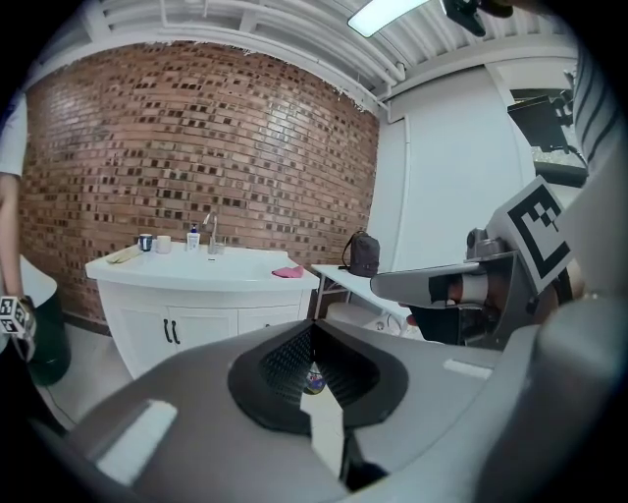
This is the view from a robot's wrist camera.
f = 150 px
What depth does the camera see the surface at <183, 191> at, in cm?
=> 70.0 cm
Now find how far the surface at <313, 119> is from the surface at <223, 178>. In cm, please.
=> 88.2 cm
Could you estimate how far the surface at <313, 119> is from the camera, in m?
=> 1.005 m
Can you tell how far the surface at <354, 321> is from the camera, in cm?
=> 99.6 cm
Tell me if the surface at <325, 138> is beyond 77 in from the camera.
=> nope
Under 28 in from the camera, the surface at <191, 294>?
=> yep
